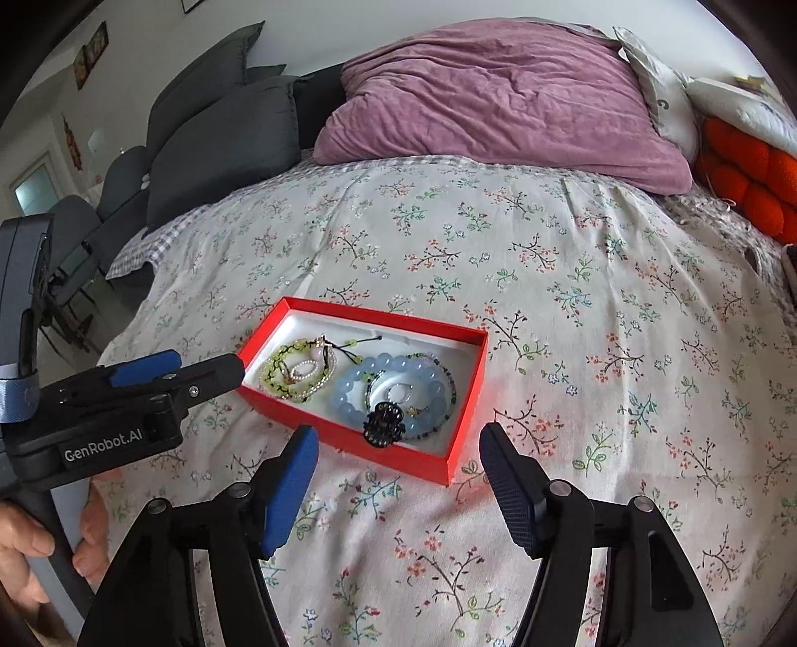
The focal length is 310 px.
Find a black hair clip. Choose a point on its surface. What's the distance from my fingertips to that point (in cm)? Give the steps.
Where the fingertips would meet: at (402, 434), depth ~ 12.9 cm
Black hair clip: at (383, 427), depth ~ 16.1 cm
Ahead = object depth - fingertip depth = 16.1 - 12.9 = 3.2 cm
Right of the fingertips ~ -1.0 cm
Down from the fingertips ~ 0.5 cm
Straight-line distance = sqrt(ahead**2 + right**2 + down**2) = sqrt(3.2**2 + (-1.0)**2 + 0.5**2) = 3.4 cm
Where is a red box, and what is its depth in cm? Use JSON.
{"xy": [413, 461], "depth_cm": 16.9}
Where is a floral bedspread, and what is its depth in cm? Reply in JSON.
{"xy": [640, 367], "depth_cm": 20.7}
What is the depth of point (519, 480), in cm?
7.6
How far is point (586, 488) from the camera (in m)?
0.163
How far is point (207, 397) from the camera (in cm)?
12.7
